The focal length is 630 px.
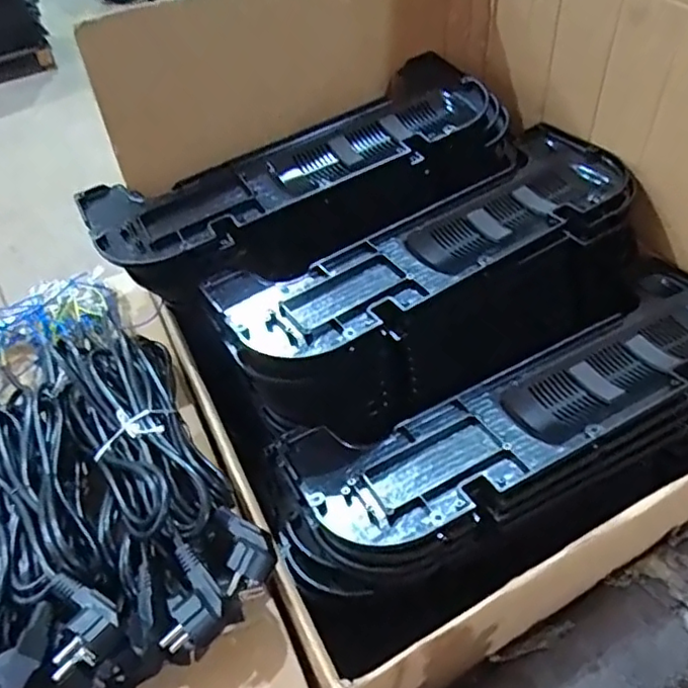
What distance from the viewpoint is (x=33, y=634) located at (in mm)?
430

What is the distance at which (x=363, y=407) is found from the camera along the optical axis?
627mm

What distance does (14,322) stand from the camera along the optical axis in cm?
71.6

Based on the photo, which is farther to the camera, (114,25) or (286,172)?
(286,172)

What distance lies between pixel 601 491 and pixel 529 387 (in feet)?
0.382

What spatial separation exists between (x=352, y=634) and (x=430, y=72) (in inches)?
25.49

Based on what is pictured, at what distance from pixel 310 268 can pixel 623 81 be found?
395mm

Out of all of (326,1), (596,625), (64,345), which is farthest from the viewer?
(326,1)

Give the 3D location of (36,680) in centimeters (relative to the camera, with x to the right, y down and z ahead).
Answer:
(-19.9, 21.8, 40.7)

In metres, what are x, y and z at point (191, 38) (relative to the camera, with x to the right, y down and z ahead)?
(-0.155, -0.311, 0.640)

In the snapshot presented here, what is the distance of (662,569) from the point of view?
0.593 meters

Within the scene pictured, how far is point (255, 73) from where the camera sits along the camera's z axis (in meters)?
0.710

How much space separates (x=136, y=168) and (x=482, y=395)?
45.2cm

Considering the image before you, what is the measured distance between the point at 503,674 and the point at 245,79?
65.7 cm

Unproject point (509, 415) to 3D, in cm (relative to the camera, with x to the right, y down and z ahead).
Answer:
(15.4, 6.7, 58.5)

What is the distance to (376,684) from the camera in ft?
1.532

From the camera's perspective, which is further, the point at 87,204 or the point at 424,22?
the point at 424,22

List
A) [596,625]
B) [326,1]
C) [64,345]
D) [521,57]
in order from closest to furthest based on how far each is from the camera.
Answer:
[596,625] < [64,345] < [326,1] < [521,57]

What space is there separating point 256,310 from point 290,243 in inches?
3.57

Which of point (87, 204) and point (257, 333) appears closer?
point (257, 333)

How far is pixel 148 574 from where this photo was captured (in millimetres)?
488

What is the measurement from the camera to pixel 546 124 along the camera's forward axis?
2.620ft

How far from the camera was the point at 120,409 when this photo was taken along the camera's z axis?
551 millimetres
